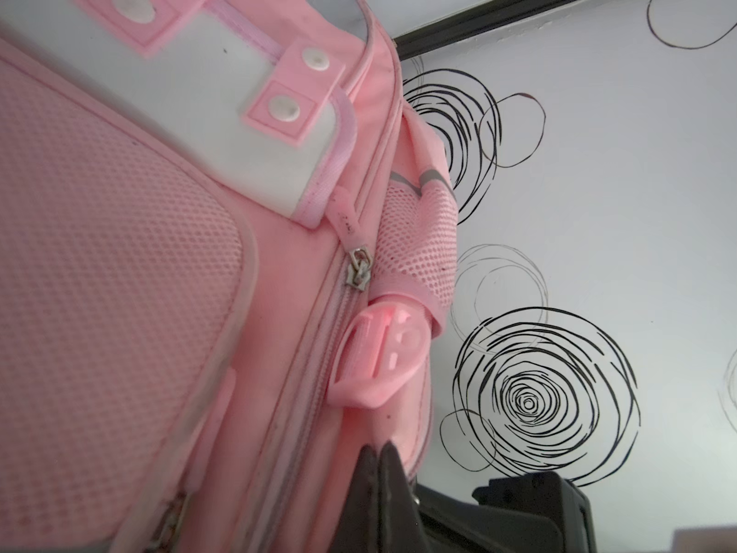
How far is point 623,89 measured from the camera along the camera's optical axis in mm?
478

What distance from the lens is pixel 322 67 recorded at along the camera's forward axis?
157 mm

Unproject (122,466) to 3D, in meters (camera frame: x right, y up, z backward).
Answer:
(-0.063, -0.046, -0.081)

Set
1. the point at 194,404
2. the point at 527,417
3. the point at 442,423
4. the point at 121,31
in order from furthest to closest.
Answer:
the point at 442,423 → the point at 527,417 → the point at 121,31 → the point at 194,404

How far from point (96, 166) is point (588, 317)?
629 mm

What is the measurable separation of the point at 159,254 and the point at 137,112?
5.4 cm

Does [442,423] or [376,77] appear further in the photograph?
[442,423]

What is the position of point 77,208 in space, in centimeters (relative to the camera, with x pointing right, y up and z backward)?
(-8.1, 1.8, -8.9)

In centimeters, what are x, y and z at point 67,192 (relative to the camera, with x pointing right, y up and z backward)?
(-8.4, 2.2, -8.9)

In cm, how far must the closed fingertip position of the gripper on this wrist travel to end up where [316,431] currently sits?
2.3

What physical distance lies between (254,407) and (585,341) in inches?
23.29

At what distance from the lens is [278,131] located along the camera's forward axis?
135 mm

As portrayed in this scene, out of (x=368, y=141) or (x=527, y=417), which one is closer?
(x=368, y=141)

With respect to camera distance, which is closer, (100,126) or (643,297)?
(100,126)

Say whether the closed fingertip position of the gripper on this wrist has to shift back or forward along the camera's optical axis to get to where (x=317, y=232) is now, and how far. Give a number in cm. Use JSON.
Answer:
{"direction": "forward", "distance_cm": 3.5}

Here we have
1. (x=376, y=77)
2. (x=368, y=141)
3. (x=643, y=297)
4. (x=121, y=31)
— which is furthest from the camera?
(x=643, y=297)

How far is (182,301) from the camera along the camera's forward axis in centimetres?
9.5

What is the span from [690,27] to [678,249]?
301mm

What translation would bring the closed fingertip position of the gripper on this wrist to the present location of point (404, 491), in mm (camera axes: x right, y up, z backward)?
(6, 5, 22)

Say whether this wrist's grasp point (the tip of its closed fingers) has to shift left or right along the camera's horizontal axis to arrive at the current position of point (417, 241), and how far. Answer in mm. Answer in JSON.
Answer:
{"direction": "right", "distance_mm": 19}

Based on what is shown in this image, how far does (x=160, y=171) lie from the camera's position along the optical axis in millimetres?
105

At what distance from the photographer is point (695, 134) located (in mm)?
440

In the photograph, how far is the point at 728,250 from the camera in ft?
1.408

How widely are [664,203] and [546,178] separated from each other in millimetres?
169

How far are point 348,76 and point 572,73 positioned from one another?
1.734 ft

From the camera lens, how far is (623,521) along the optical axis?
50.9 centimetres

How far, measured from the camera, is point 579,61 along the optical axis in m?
0.506
